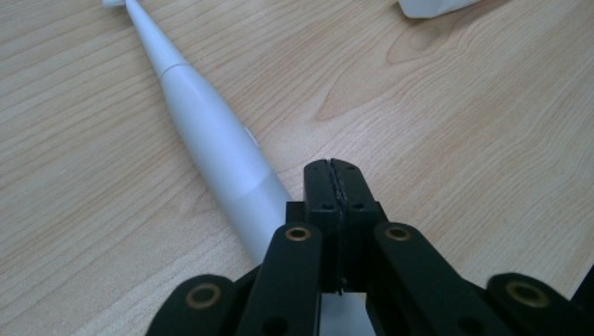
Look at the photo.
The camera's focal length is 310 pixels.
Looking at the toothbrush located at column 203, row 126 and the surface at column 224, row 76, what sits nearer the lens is the toothbrush located at column 203, row 126.
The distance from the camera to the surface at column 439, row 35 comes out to 18.0 centimeters.
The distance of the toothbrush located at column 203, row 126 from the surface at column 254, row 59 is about 6.9 centimeters.
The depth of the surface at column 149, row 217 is 12.5 centimeters.
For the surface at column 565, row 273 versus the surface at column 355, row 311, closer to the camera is the surface at column 355, row 311.
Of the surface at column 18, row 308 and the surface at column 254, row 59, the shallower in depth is the surface at column 18, row 308.
